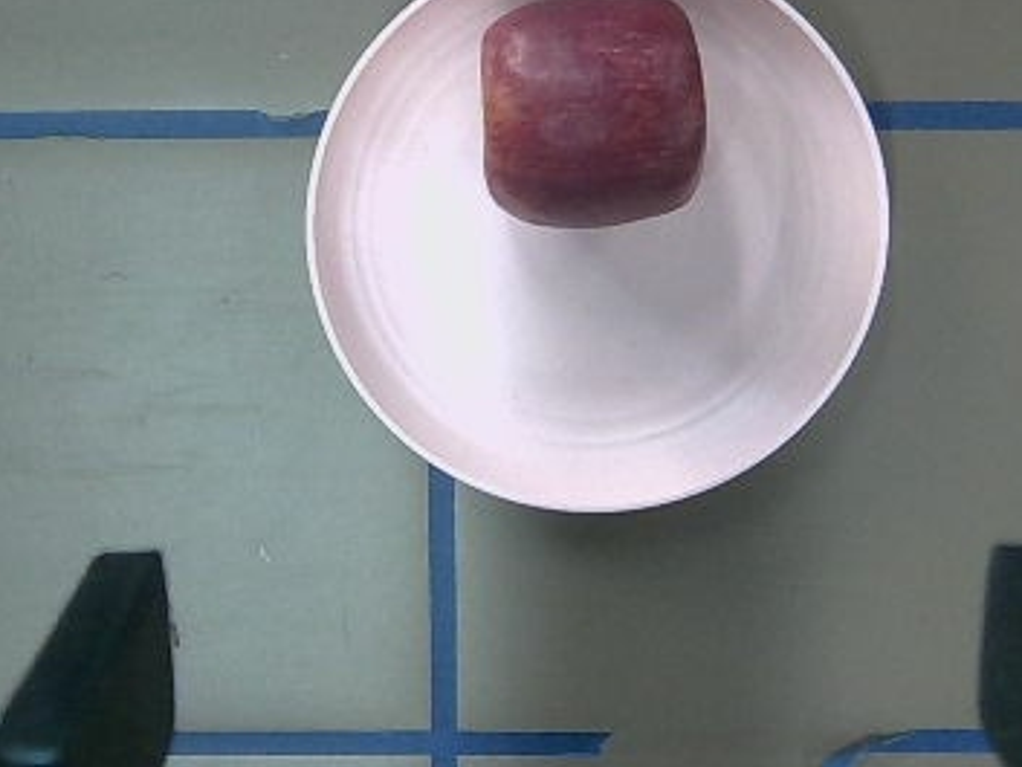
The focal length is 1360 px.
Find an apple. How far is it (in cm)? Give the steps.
Pixel: (594, 105)
Opposite edges: (484, 109), (704, 109)
Span in pixels = 704 - 484 = 220 px
Physical span ≈ 6.5 cm
Depth = focal length · physical span / span in pixels = 1360 · 6.5 / 220 = 40.2 cm
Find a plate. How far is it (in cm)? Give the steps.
Pixel: (597, 380)
Opposite edges: (308, 224), (887, 224)
Span in pixels = 887 - 308 = 579 px
Physical span ≈ 19.6 cm
Depth = focal length · physical span / span in pixels = 1360 · 19.6 / 579 = 46.0 cm
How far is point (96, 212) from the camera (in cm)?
48.6
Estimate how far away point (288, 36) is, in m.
0.475
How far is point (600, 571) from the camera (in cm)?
50.6
